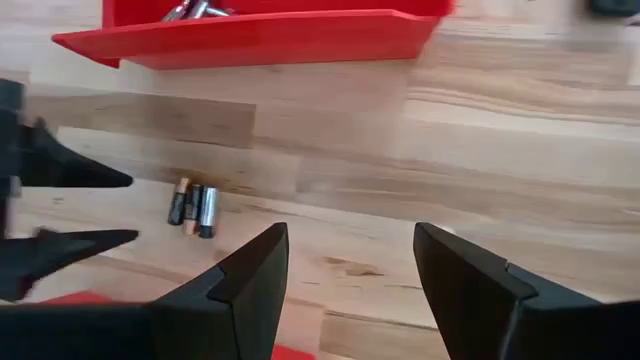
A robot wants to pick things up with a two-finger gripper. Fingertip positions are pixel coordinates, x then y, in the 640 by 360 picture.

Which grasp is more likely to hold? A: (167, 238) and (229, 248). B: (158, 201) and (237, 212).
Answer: B

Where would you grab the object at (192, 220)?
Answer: [[166, 202], [227, 211]]

